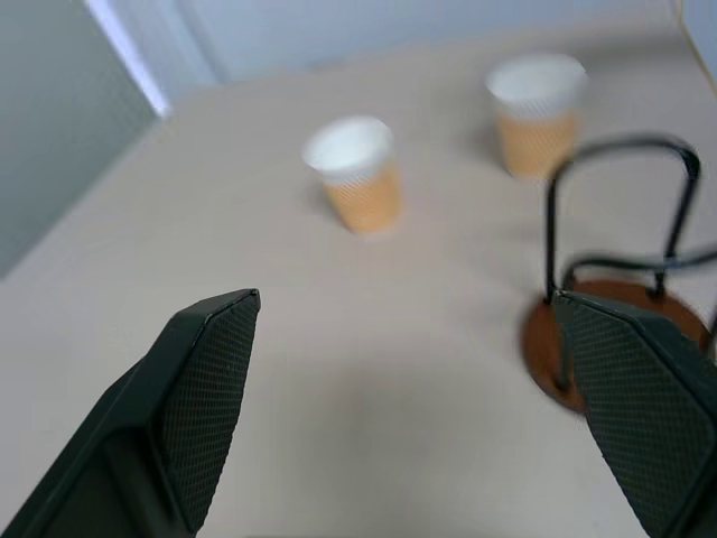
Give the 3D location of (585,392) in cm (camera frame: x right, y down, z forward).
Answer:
(4.7, 2.5, 9.1)

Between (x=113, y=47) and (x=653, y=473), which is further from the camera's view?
(x=113, y=47)

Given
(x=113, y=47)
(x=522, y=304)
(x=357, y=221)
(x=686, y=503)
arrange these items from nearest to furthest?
(x=686, y=503) < (x=522, y=304) < (x=357, y=221) < (x=113, y=47)

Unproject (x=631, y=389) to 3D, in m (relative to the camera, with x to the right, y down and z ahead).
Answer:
(0.047, 0.020, 0.074)

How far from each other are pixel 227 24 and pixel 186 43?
0.428 ft

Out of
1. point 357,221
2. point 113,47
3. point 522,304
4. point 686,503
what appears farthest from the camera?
point 113,47

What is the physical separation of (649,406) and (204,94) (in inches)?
35.01

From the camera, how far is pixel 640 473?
72mm

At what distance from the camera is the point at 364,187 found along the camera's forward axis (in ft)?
1.219

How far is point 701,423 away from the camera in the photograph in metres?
0.059

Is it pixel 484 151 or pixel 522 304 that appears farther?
pixel 484 151

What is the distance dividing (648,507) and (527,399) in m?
0.210

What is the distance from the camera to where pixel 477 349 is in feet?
0.987

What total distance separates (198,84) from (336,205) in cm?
83.7

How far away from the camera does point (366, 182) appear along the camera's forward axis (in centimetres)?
36.8

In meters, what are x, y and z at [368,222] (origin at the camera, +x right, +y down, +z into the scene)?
(0.009, -0.044, 0.405)

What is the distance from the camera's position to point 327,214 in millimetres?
452

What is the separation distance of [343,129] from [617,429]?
35.5 cm

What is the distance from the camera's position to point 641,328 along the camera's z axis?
0.074 m

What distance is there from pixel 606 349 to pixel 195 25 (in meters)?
1.073

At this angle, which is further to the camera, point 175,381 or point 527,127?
point 527,127

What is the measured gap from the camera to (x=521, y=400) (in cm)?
26.9

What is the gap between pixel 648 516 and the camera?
0.230ft
